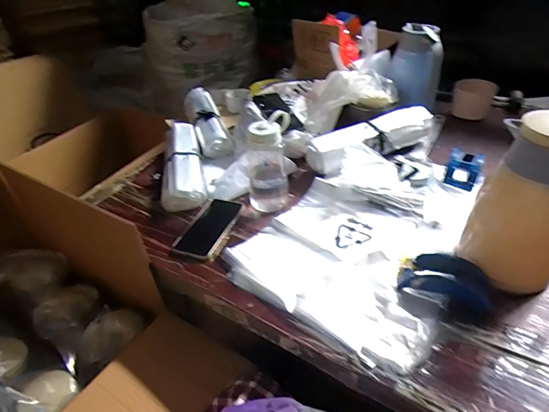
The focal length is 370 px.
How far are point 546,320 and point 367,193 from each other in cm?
33.9

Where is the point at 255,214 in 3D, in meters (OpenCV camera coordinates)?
(-0.039, 0.017, 0.760)

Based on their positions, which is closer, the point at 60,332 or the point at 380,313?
the point at 380,313

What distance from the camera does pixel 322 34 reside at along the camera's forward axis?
101.7 centimetres

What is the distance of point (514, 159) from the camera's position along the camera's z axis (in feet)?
1.672

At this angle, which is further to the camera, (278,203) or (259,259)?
(278,203)

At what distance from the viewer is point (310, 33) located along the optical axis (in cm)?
103.1

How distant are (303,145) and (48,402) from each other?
2.263 ft

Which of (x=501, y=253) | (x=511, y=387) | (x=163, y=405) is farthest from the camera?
(x=163, y=405)

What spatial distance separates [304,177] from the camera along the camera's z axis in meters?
0.863

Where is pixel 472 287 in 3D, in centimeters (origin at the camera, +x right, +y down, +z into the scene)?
(30.9, 12.7, 57.0)

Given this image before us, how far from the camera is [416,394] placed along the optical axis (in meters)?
0.458

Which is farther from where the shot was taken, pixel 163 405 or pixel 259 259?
pixel 163 405

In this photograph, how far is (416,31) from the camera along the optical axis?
0.952 meters

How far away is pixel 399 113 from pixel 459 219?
1.035ft

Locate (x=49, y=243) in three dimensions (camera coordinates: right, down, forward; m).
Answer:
(-0.598, 0.099, 0.970)

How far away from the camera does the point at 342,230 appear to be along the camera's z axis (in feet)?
2.245

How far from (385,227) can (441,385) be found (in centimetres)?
28.4

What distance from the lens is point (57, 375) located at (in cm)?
68.5

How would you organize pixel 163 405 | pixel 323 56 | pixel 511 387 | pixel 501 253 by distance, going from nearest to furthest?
pixel 511 387
pixel 501 253
pixel 163 405
pixel 323 56

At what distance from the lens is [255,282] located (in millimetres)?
601

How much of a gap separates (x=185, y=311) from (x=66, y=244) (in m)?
0.469

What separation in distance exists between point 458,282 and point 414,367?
6.73 inches
